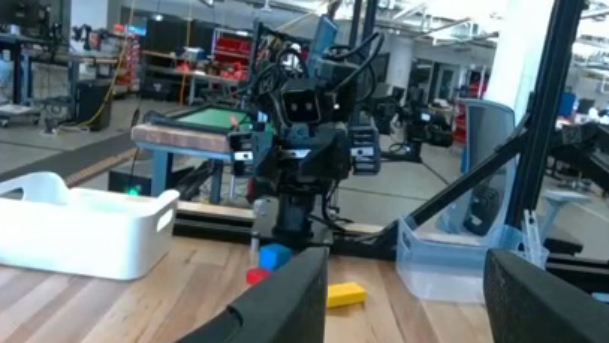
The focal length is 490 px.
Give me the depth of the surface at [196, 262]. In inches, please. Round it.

About 26 inches.

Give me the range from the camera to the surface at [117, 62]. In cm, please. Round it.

The depth is 484 centimeters.

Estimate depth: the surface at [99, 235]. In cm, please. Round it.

That's 58 centimeters.

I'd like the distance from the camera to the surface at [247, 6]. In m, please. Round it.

Approximately 4.78 meters.

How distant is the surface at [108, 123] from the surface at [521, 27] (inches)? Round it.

Approximately 149 inches.

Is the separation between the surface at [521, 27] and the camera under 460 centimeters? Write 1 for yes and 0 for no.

1

